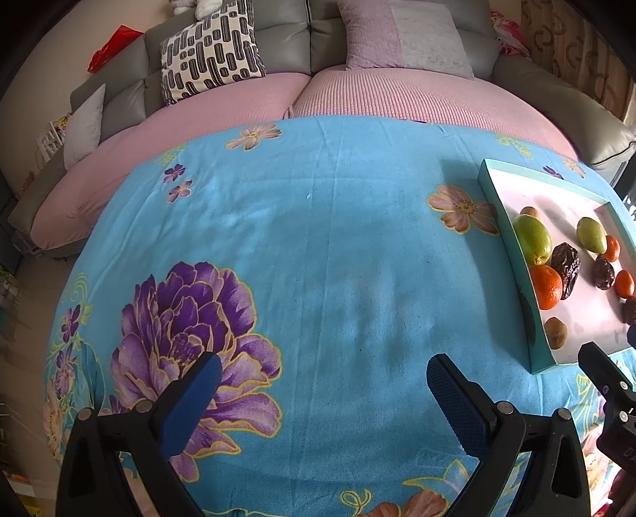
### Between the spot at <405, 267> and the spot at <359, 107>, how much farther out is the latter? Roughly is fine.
Roughly 216 mm farther from the camera.

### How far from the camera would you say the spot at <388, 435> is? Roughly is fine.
It's roughly 121 mm from the lens.

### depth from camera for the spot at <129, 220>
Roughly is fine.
Close to 278 mm.

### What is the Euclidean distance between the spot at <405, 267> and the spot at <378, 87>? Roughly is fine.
I'd say 468 mm.

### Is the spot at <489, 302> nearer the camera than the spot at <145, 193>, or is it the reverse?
The closer one is the spot at <489, 302>.

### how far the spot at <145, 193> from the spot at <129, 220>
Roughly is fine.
56 mm

